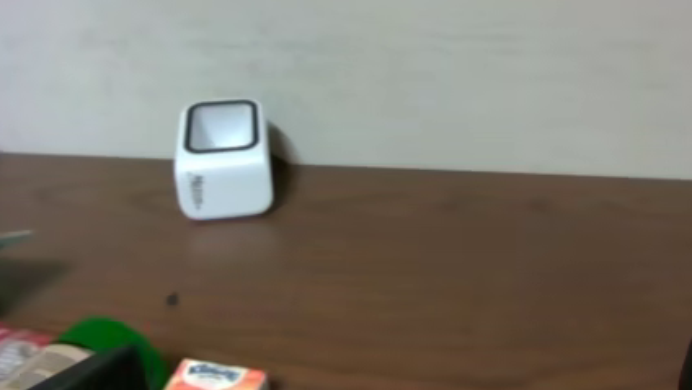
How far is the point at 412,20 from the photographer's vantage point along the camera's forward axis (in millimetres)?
544

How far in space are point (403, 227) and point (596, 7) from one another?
29.1 cm

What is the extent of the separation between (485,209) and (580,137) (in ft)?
0.48

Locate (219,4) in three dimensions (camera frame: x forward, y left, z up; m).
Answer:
(0.580, 0.132, 0.203)

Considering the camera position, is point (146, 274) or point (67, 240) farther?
point (67, 240)

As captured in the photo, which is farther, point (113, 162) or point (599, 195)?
point (113, 162)

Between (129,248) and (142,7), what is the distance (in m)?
0.28

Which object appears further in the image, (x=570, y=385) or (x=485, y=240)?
(x=485, y=240)

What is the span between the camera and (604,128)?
21.67 inches

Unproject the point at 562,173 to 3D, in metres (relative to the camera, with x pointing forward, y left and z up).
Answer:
(0.584, -0.249, 0.024)

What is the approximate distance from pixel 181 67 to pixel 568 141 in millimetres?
443

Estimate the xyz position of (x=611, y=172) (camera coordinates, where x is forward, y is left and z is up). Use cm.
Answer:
(57.0, -30.1, 2.6)

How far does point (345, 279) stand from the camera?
432 mm

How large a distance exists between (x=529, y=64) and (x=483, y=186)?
5.44 inches

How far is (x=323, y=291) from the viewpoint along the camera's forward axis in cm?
42.0

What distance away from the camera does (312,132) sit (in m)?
0.63

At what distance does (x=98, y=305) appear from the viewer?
1.388ft

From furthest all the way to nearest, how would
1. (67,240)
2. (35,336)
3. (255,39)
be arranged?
(255,39)
(67,240)
(35,336)

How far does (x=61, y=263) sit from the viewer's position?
478mm

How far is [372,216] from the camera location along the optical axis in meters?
0.52

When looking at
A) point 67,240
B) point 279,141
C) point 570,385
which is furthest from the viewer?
point 279,141

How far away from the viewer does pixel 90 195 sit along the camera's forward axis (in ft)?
1.96

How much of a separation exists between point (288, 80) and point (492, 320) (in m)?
0.36
